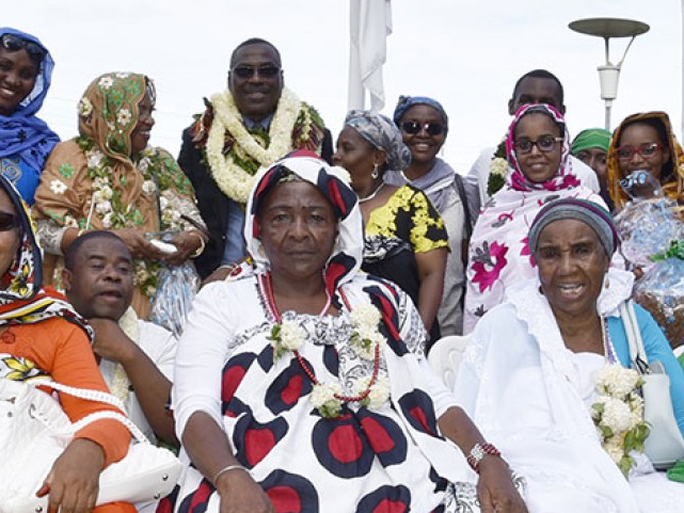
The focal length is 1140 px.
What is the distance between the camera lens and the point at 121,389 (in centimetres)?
447

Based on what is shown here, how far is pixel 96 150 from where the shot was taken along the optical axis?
5.26 meters

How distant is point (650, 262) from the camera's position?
540 cm

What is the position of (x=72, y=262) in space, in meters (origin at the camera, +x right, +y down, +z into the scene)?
(-1.10, 0.03, 4.63)

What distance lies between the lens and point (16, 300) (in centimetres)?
365

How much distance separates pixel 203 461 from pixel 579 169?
327 cm

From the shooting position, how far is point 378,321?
393 cm

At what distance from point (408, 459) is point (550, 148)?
2.60 m

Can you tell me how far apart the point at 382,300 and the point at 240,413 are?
72 centimetres

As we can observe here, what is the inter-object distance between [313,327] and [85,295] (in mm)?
1129

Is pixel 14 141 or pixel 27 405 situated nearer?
pixel 27 405

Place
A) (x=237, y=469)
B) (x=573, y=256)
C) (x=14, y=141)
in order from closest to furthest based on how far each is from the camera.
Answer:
(x=237, y=469)
(x=573, y=256)
(x=14, y=141)

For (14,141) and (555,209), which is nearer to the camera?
(555,209)

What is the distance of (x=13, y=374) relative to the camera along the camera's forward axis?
11.8 ft

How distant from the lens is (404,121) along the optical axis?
6651 mm

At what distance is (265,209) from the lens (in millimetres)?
4064

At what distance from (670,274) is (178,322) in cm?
226

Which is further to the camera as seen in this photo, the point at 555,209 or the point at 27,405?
the point at 555,209

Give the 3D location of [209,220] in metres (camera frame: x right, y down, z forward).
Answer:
(-0.65, -0.18, 5.58)

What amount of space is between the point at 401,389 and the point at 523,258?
5.82 feet

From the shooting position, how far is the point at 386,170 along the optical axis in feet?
19.8

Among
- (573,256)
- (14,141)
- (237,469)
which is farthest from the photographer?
(14,141)

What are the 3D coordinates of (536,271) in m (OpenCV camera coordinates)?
(0.92, 0.07, 5.42)
